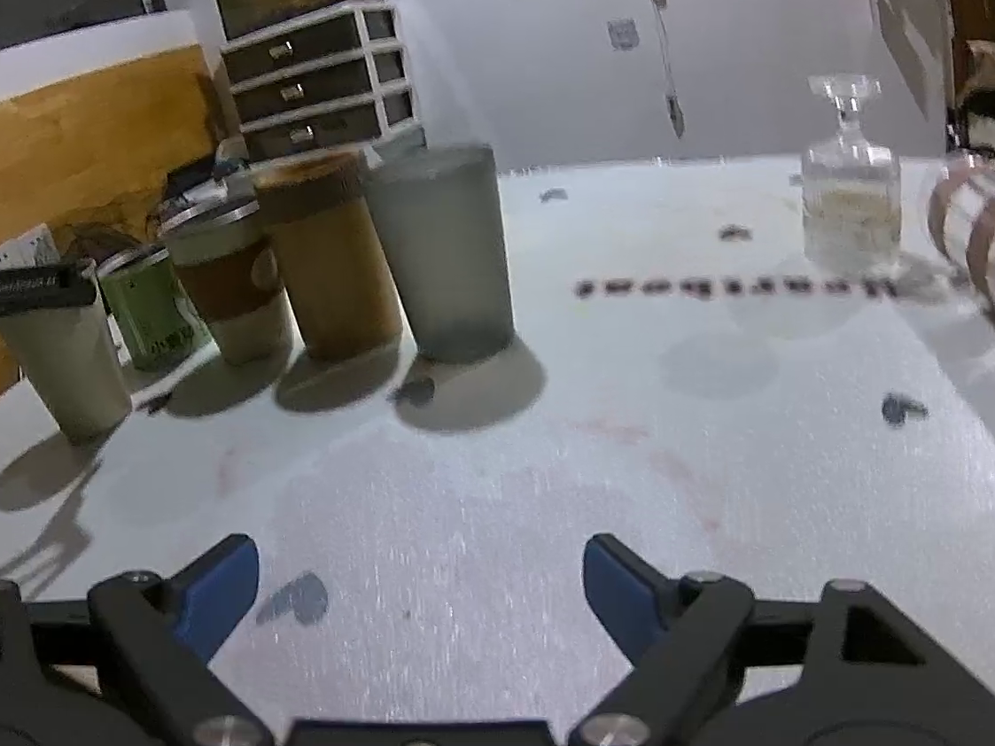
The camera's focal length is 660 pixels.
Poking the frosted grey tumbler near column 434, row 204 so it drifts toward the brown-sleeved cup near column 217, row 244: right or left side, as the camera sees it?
Right.
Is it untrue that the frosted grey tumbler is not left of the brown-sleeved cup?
No.
